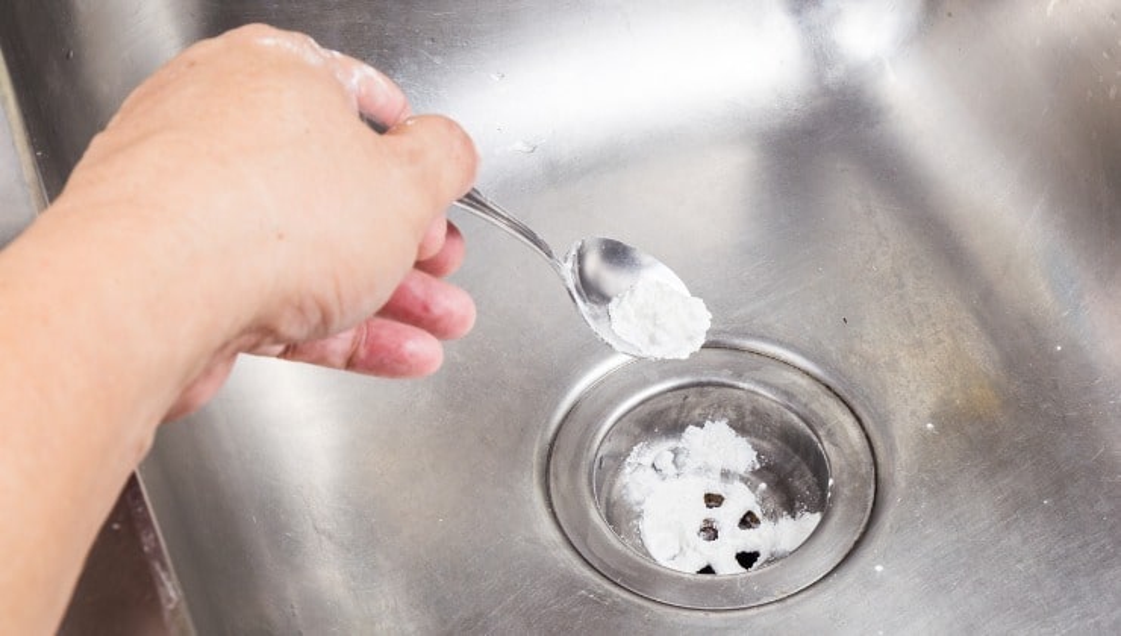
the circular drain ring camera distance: 60 centimetres
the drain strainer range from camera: 60 centimetres
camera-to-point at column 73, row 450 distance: 38 centimetres
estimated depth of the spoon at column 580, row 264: 59 centimetres
